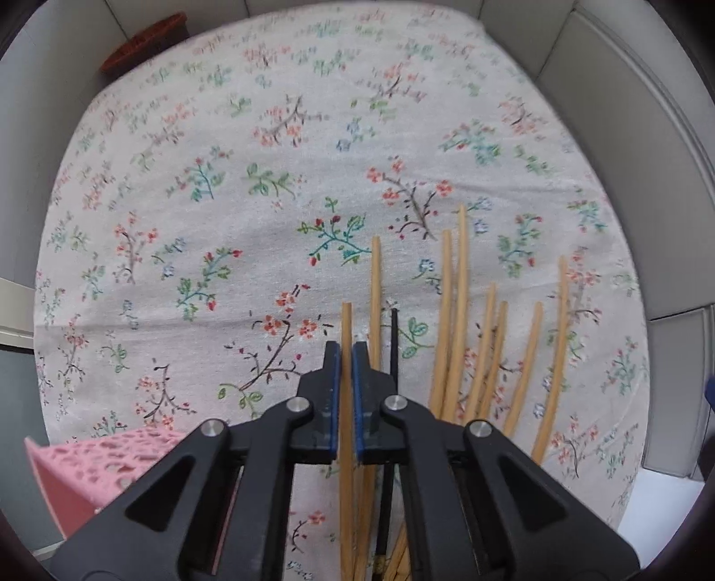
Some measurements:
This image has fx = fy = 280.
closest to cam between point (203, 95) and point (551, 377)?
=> Point (551, 377)
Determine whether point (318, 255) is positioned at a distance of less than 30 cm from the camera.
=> Yes
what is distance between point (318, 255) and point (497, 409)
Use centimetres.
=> 13.5 cm
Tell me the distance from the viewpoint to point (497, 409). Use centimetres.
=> 12.6 cm
